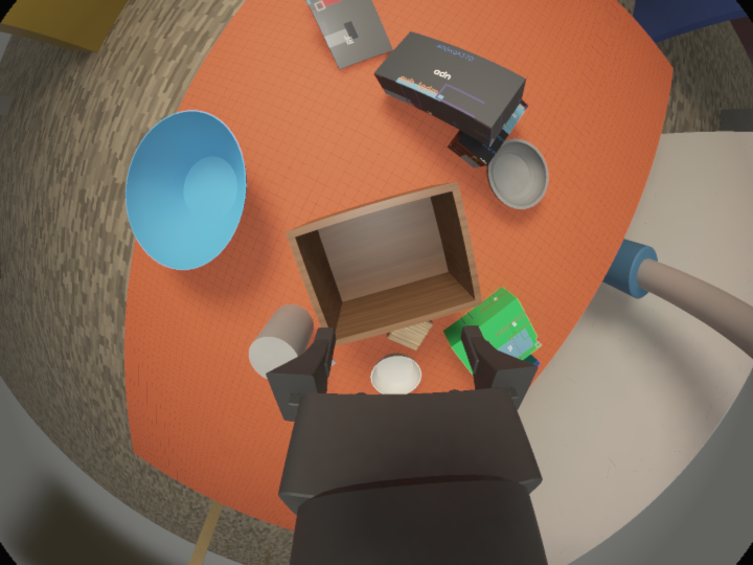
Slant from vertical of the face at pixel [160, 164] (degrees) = 33
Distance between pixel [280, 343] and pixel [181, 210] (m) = 0.210
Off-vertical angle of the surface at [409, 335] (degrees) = 90
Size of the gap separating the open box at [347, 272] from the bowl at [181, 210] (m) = 0.052
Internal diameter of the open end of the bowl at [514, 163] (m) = 0.073
